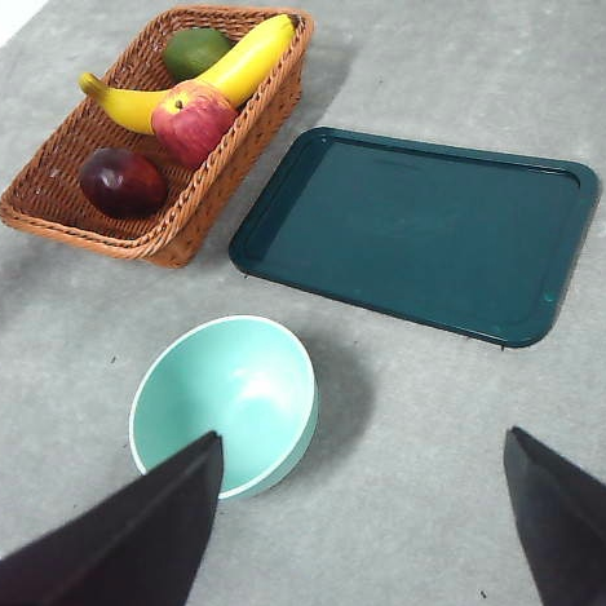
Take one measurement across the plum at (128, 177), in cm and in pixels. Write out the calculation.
Physical span ≈ 5.9 cm
Edge pixels: (98, 208), (147, 159)
Apparent span = √((147 − 98)² + (208 − 159)²) = 69 px
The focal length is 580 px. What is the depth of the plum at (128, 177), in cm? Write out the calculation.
Distance = focal length × physical span ÷ apparent span = 580 × 5.9 ÷ 69 = 49.6 cm
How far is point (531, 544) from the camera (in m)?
0.107
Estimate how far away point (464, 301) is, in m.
0.411
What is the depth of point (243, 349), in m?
0.402
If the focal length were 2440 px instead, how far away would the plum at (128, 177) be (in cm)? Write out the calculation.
Distance = focal length × physical span ÷ apparent span = 2440 × 5.9 ÷ 69 = 208.6 cm
